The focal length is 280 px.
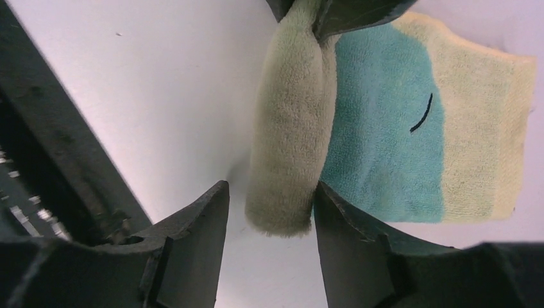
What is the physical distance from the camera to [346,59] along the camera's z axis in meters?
0.153

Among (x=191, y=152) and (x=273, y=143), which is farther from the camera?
(x=191, y=152)

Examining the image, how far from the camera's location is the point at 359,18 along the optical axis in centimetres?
9.2

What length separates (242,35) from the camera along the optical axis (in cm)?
14.4

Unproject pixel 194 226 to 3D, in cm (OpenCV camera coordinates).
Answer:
(-2.5, 2.3, 8.6)

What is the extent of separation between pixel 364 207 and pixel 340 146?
43mm

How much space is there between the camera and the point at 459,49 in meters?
0.178

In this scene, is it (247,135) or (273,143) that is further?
(247,135)

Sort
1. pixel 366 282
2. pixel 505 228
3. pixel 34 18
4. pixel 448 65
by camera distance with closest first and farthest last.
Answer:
pixel 366 282 → pixel 34 18 → pixel 448 65 → pixel 505 228

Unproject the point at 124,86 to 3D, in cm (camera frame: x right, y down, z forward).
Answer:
(-7.1, -3.2, 13.0)

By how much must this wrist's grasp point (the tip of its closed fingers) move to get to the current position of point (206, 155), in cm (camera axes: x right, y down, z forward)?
(-3.5, -1.6, 0.0)

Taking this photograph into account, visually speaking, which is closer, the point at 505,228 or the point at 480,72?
the point at 480,72

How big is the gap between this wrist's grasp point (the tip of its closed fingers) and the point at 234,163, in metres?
0.025

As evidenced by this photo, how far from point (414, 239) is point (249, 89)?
0.109 metres

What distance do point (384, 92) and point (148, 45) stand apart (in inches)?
5.17

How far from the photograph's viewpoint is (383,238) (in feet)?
0.246

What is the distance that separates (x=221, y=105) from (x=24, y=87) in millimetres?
85

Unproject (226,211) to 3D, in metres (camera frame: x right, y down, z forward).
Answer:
(-0.023, 0.027, 0.132)

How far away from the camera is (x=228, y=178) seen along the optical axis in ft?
0.513

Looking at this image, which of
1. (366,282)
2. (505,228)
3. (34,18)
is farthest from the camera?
(505,228)

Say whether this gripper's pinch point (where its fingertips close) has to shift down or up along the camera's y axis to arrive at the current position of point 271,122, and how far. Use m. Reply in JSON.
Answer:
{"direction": "up", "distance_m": 0.031}

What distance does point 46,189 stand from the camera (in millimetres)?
127

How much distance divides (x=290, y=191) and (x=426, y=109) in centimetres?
11.4

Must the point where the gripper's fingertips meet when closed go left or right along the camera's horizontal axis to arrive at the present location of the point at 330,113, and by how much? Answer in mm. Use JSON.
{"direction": "right", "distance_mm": 28}

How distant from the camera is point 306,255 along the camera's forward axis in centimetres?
18.5

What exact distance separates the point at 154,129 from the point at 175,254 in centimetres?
9.0

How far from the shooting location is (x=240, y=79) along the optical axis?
148 millimetres
